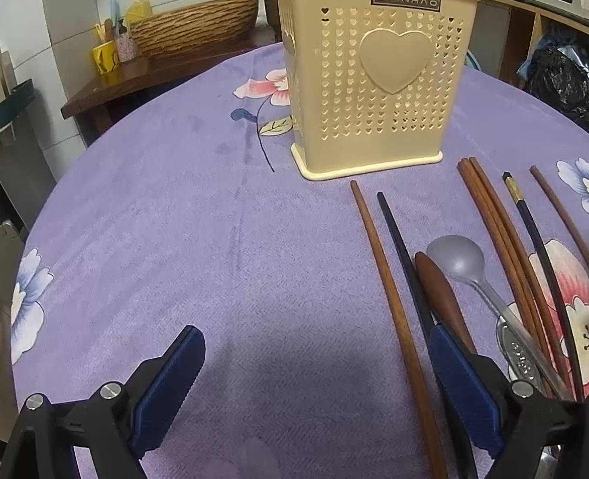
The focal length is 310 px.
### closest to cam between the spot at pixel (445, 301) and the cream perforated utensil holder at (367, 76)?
The spot at pixel (445, 301).

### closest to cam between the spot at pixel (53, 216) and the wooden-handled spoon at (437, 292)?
The wooden-handled spoon at (437, 292).

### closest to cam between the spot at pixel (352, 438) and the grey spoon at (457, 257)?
The spot at pixel (352, 438).

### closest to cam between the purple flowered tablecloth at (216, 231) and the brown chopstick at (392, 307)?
The brown chopstick.

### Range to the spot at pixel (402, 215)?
About 21.0 cm.

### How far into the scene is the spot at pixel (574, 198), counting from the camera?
About 21.2 cm.

